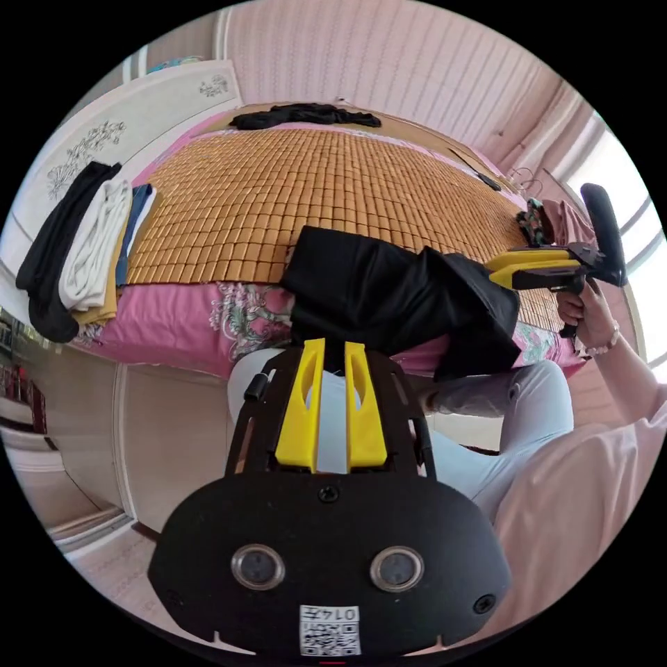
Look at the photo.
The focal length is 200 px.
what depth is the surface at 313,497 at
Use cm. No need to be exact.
5 cm.

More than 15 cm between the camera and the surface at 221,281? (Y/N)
Y.

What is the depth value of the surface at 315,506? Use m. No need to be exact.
0.04 m.

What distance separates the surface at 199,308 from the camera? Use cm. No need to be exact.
32 cm.

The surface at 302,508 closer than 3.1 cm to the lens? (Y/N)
N.

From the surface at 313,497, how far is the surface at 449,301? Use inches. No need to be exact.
16 in.

